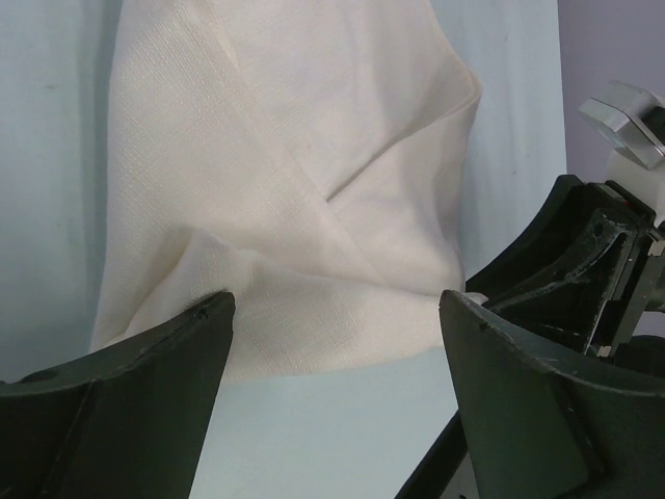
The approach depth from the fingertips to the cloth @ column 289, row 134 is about 7.4 centimeters.
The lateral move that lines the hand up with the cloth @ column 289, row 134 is 1.9 centimeters to the left.
